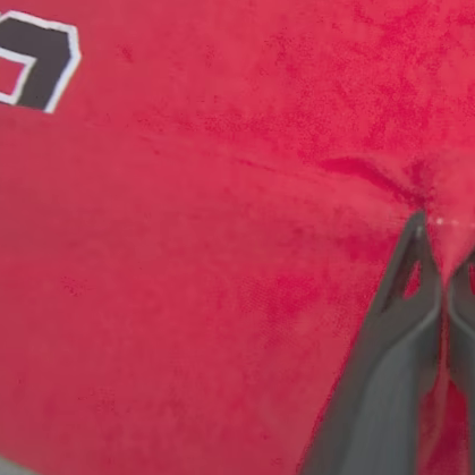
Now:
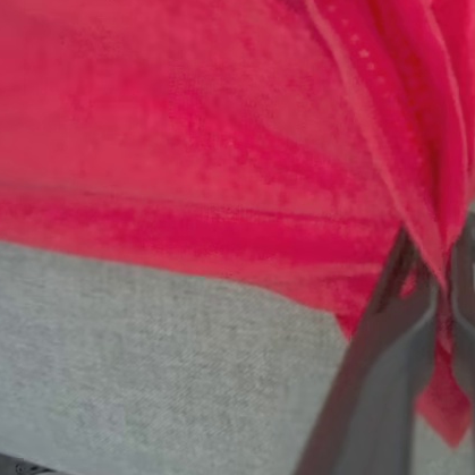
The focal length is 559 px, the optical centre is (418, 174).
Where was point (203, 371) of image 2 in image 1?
out of view
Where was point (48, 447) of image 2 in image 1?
out of view
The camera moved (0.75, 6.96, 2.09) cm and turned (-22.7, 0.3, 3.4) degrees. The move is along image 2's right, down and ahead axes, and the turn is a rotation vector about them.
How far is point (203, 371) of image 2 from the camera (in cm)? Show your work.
In image 1: out of view, so can't triangulate
Estimated depth ~ 13.5 cm
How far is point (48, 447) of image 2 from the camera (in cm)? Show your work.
In image 1: out of view, so can't triangulate
Estimated depth ~ 15.3 cm
